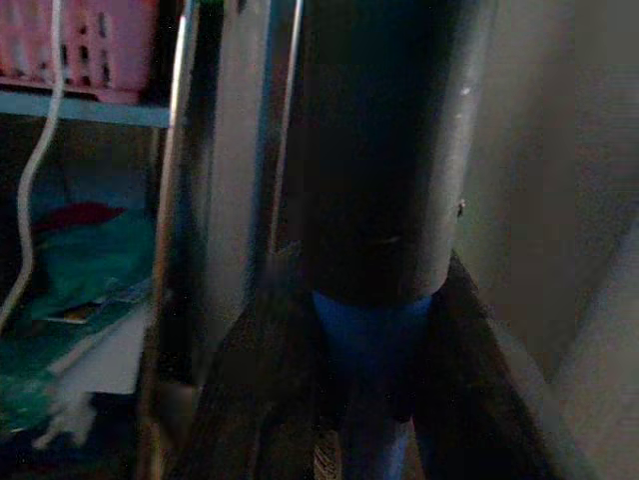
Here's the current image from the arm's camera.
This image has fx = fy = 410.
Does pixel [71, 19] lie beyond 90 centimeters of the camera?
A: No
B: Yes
A

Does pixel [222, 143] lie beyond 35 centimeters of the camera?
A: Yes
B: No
A

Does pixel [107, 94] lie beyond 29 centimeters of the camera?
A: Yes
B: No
A

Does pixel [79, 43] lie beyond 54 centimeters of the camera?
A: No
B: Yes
A

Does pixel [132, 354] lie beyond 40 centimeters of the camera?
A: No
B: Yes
B

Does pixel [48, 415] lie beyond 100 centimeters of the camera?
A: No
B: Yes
A

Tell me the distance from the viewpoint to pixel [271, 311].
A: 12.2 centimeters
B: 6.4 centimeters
B

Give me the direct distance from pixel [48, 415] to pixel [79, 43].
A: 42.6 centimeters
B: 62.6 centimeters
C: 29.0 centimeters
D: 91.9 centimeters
A

